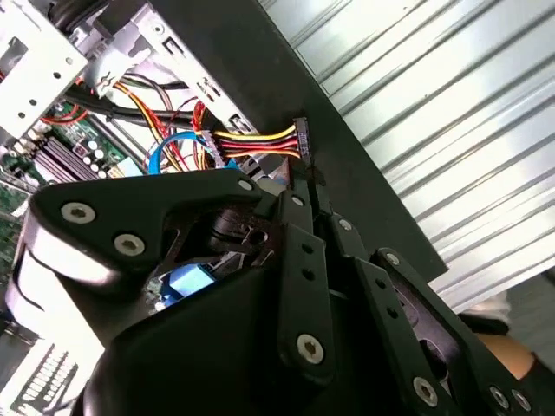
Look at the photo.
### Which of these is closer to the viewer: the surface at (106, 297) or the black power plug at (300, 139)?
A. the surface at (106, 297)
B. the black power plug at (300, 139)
A

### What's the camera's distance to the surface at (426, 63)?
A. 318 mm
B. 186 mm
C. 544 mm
A

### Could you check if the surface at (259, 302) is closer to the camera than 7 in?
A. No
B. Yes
B

